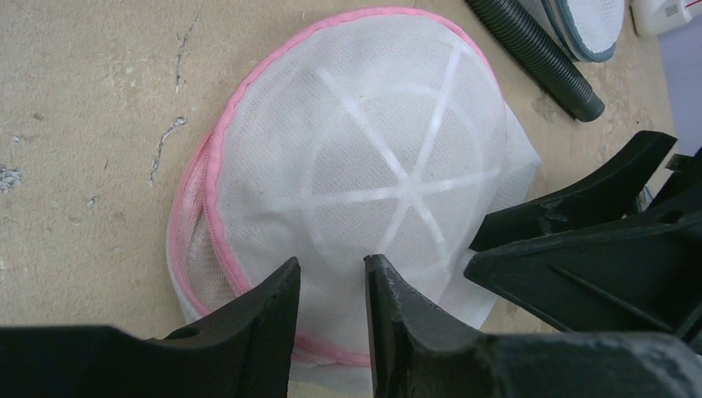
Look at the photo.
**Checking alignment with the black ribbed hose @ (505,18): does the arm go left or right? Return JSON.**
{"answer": "right"}

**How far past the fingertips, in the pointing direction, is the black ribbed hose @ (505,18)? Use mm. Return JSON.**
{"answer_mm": 187}

